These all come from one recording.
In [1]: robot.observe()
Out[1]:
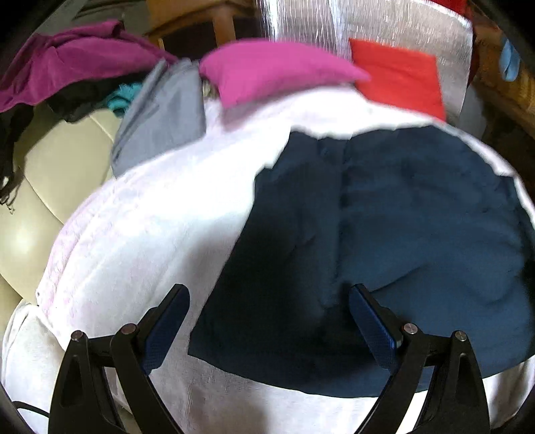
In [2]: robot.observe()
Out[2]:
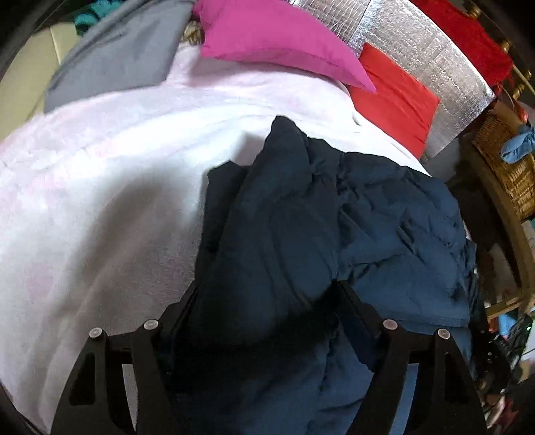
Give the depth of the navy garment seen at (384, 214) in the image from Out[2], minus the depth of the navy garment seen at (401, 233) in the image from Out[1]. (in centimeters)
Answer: 3.4 centimetres
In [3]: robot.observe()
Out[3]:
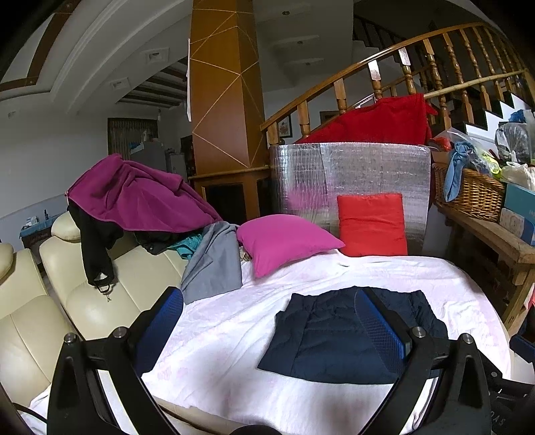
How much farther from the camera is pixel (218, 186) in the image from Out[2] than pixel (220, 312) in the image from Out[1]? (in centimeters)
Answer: 3.7 centimetres
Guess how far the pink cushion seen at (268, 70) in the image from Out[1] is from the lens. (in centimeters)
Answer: 32.6 centimetres
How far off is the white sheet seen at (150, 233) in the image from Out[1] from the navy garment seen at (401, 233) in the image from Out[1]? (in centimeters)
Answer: 26.3 centimetres
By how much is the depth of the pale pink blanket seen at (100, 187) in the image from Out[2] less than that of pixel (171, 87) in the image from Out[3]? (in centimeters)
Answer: 279.5 centimetres
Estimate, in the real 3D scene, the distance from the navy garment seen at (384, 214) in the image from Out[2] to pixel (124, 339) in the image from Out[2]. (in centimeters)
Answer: 19.1 centimetres
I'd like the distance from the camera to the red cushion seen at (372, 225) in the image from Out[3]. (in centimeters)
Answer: 101.4 centimetres
